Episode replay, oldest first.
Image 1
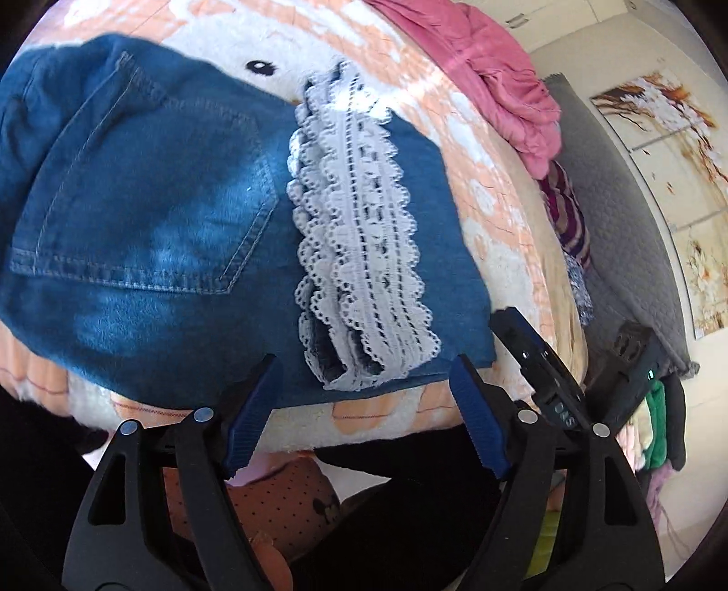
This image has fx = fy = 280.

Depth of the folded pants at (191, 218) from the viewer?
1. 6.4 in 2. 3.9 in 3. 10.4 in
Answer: 2.
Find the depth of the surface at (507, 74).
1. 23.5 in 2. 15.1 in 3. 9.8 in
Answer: 1.
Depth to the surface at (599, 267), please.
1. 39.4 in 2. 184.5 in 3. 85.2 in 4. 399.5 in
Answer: 1.
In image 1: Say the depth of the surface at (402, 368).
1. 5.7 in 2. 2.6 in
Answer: 1.
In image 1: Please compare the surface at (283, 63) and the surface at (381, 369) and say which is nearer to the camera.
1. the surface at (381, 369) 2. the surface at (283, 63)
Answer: 1.
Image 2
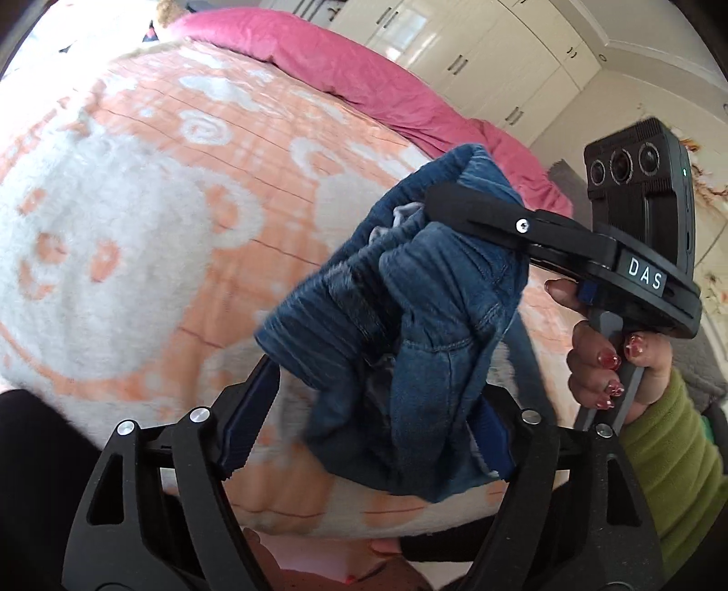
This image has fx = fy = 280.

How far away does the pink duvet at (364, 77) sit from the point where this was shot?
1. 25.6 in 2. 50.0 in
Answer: 1.
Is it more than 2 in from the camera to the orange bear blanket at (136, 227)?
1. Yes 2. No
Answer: 1.
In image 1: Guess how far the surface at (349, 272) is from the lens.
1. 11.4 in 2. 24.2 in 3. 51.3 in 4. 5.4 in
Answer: 4.
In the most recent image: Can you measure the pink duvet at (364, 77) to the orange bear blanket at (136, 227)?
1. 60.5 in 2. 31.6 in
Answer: 2.
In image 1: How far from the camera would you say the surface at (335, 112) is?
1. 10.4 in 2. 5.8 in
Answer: 2.
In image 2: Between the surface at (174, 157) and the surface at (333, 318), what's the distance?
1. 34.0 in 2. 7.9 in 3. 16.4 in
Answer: 2.
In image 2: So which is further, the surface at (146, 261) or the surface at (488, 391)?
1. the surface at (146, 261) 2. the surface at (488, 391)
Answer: 1.
